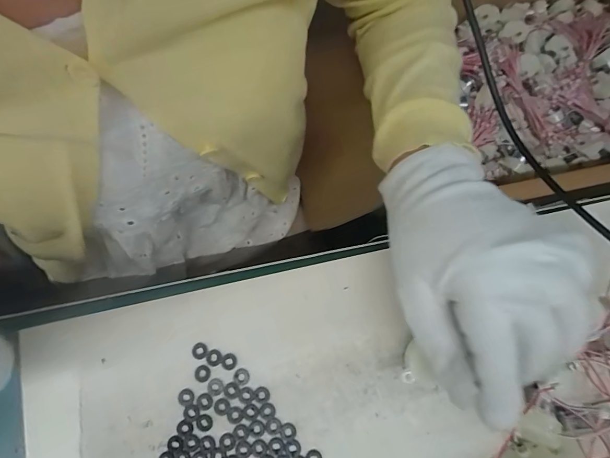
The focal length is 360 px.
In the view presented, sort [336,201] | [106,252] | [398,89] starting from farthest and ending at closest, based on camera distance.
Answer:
[336,201] > [106,252] > [398,89]

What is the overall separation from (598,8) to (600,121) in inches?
7.10

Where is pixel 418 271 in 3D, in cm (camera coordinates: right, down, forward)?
(6.4, 2.4, 20.5)

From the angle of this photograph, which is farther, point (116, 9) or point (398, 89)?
point (398, 89)

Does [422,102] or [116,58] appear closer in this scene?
[116,58]

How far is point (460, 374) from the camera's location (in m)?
0.188

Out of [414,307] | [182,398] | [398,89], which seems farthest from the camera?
[398,89]

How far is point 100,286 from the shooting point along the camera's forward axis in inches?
14.59

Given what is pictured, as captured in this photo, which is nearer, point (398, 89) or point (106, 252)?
point (398, 89)

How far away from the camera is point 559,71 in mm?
469

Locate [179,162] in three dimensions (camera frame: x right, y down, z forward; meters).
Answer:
(-0.082, -0.044, 0.237)

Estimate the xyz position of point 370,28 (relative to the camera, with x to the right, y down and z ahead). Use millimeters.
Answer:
(55, -167, 302)

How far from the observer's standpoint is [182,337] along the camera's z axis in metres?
0.249

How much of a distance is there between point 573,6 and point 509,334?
0.555m

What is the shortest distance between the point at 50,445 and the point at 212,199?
0.686ft

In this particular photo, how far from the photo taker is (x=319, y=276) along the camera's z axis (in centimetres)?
25.5

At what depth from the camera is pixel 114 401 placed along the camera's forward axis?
0.241 meters

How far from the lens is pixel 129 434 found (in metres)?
0.235

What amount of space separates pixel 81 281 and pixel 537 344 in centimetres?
37.9

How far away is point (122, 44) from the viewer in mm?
170

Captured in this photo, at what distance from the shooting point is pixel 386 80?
27.7 centimetres

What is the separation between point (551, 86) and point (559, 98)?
19 mm

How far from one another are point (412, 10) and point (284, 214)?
22.1 cm
